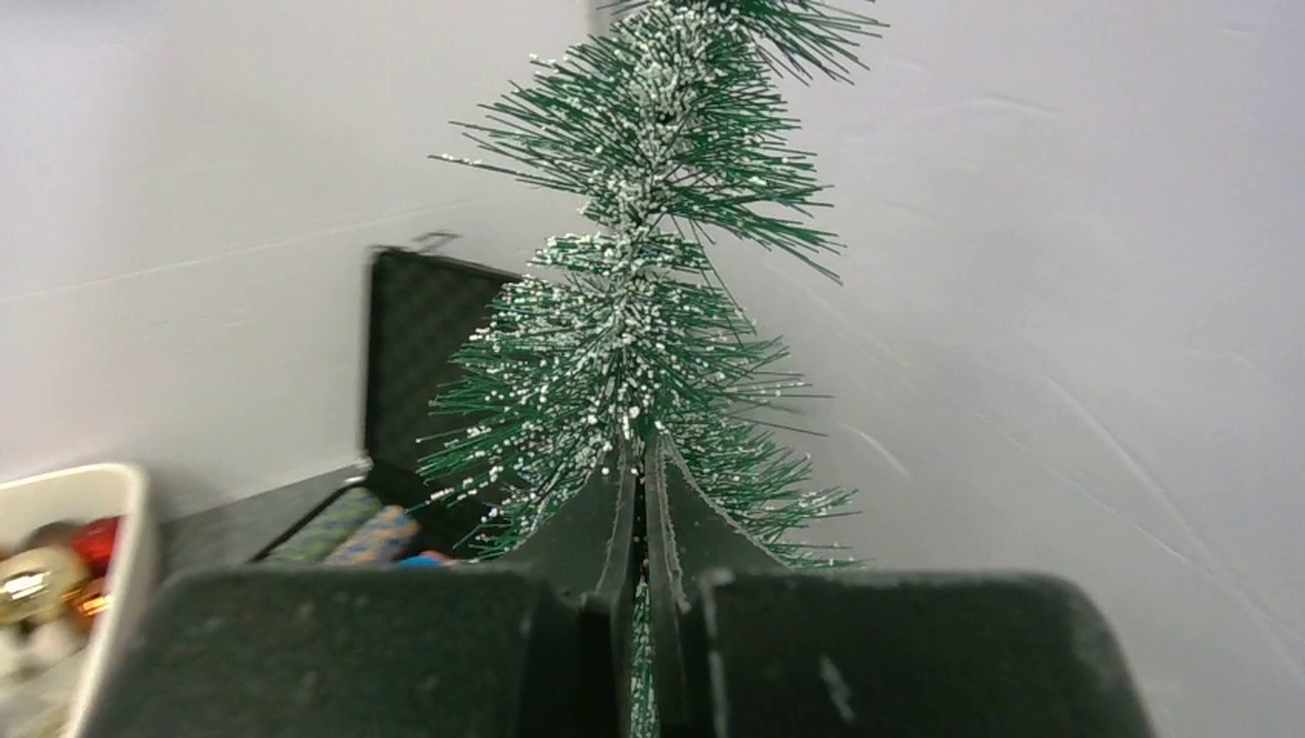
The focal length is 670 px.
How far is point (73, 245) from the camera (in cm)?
49.4
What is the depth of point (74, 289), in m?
0.508
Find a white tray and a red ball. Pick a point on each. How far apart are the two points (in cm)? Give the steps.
White tray: pixel (97, 491), depth ≈ 56.7 cm
Red ball: pixel (93, 541), depth ≈ 52.9 cm
Offset across the image ≈ 4.4 cm
Depth offset = 56.7 − 52.9 = 3.8 cm
Total distance = √(offset across the image² + depth offset²) = √(4.4² + 3.8²) = 5.8 cm
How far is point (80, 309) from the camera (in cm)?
51.7
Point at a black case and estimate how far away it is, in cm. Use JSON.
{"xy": [433, 292], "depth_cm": 53.8}
